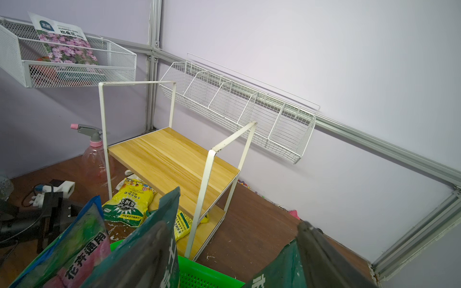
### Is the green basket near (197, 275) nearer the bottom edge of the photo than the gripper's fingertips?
Yes.

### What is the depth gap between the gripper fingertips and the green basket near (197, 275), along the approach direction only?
116 mm.

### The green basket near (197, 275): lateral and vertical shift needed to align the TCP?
70 mm left; 289 mm down.

